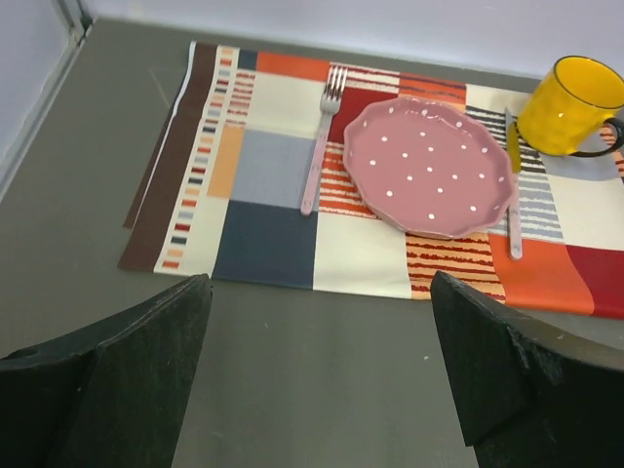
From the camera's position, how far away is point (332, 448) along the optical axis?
11.59 inches

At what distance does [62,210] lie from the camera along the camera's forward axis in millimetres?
364

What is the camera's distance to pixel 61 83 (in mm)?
443

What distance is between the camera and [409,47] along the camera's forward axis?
1.825 feet

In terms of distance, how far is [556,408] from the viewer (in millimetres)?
68

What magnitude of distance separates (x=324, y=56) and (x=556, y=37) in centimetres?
33.5

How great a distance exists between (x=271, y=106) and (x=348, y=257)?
215mm

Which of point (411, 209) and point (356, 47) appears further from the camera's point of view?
point (356, 47)

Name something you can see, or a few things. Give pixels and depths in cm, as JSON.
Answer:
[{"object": "placemat", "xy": [268, 171], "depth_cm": 41.5}]

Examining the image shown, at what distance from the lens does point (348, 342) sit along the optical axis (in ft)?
1.104

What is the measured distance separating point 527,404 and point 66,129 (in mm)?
484

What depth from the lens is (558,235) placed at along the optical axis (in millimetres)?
421

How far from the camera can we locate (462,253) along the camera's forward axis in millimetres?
393

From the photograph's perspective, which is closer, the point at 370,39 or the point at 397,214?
the point at 397,214

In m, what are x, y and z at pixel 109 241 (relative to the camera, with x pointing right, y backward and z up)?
(-0.194, -0.354, -0.006)

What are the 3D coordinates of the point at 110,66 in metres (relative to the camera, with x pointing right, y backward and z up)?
(-0.256, -0.467, 0.208)

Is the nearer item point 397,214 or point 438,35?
point 397,214

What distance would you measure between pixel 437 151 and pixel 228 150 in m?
0.241
